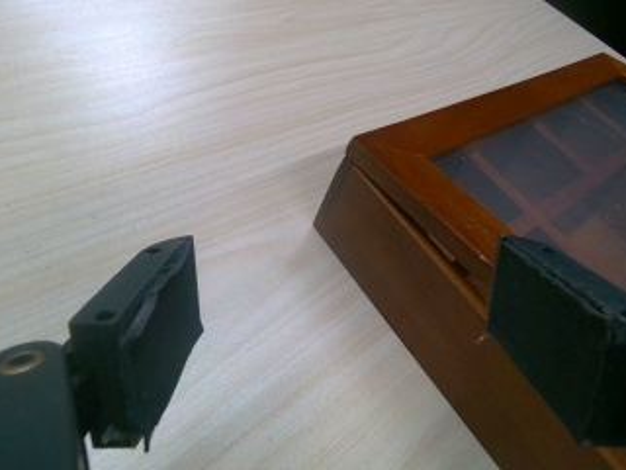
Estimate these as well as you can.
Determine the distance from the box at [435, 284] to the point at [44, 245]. 16.5 centimetres
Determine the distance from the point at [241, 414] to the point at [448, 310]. 9.1 centimetres
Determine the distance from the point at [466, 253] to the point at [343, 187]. 6.3 centimetres
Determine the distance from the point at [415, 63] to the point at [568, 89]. 12.4 centimetres
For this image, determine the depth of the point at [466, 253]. 16.0 centimetres
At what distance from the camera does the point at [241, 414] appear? 16.3 centimetres
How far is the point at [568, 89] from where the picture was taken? 26.8 centimetres
